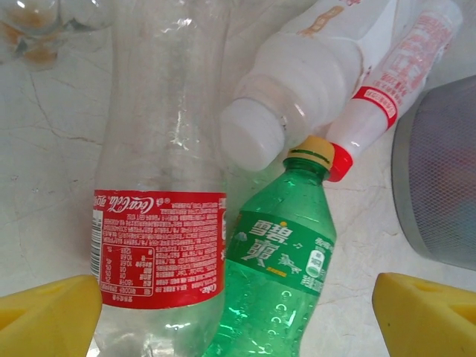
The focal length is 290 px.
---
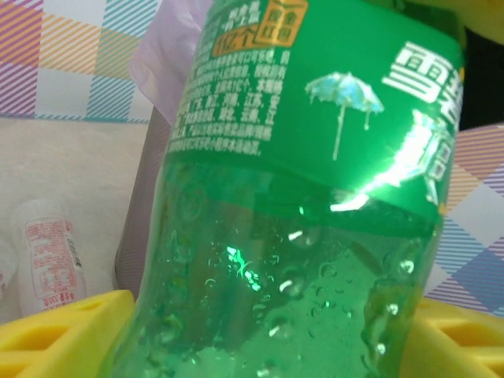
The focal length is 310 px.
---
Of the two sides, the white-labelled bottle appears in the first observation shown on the right.
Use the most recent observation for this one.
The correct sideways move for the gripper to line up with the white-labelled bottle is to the left.
